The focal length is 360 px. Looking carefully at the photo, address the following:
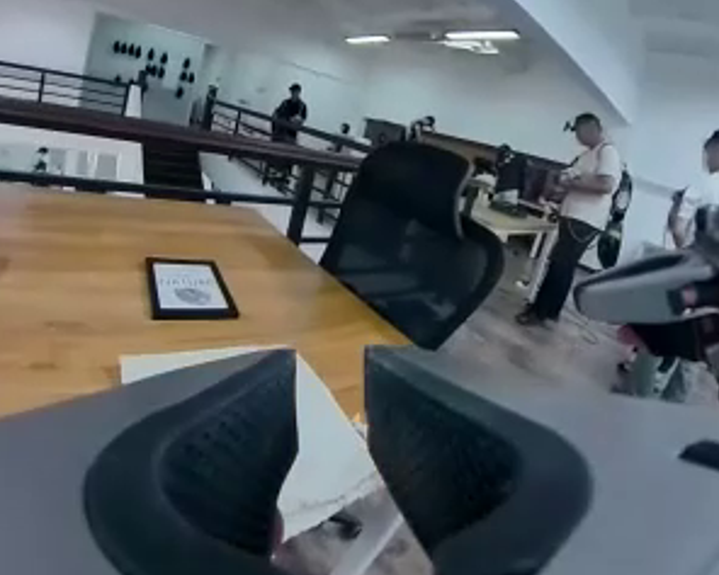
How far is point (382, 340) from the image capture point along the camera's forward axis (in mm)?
738

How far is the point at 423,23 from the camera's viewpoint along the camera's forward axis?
4.719 meters

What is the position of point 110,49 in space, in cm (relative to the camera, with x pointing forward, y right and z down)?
(435.3, -417.1, -370.6)

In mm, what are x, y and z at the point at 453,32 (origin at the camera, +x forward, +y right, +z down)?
(4442, 1481, -3663)

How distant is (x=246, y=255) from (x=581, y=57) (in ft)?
10.744

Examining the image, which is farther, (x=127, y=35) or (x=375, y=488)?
(x=127, y=35)

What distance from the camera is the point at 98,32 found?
4.078 meters

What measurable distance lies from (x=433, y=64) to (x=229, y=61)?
12.106ft

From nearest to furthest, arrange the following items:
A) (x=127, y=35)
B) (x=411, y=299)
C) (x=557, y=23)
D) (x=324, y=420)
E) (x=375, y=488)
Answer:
(x=375, y=488) < (x=324, y=420) < (x=411, y=299) < (x=557, y=23) < (x=127, y=35)

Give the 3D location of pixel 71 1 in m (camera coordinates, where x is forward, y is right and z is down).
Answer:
(3.390, -4.418, -4.040)

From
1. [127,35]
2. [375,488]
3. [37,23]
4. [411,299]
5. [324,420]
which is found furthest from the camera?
[127,35]

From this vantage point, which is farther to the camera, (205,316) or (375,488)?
(205,316)

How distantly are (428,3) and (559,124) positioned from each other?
2.774 m

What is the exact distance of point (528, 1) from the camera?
1743mm

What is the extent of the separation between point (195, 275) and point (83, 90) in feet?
20.493

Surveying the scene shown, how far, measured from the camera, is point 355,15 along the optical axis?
17.345ft

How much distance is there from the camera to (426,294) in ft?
2.549

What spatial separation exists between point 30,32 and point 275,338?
6556 millimetres

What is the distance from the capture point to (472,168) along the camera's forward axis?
696 mm

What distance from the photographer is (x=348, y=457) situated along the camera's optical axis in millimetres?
439

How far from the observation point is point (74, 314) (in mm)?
492

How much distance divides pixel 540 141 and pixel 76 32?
744.3 centimetres

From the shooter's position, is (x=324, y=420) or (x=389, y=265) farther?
(x=389, y=265)
